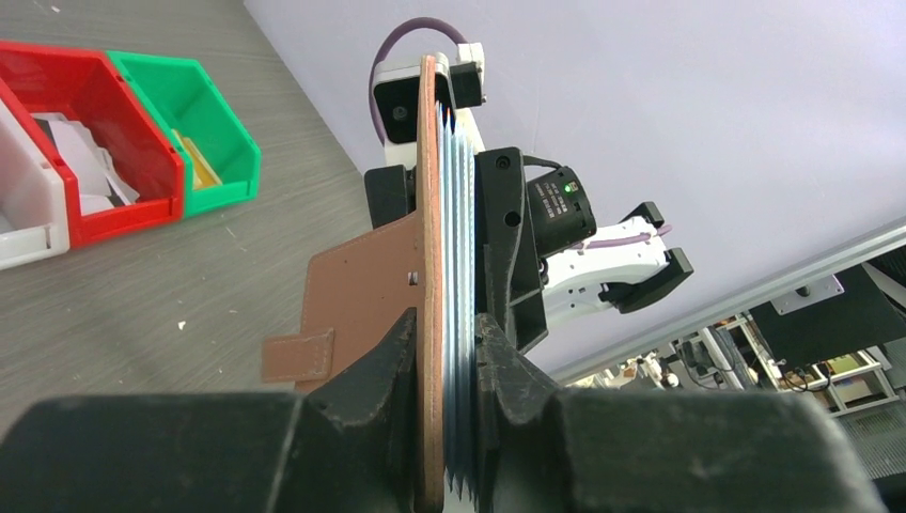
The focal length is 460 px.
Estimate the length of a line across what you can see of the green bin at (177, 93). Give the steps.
Actual span ≈ 18.3 cm
Edge pixels: (162, 57), (231, 204)
Apparent span = √((231 − 162)² + (204 − 57)²) = 162 px
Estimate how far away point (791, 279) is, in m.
0.780
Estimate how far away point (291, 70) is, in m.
0.924
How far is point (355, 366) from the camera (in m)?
0.093
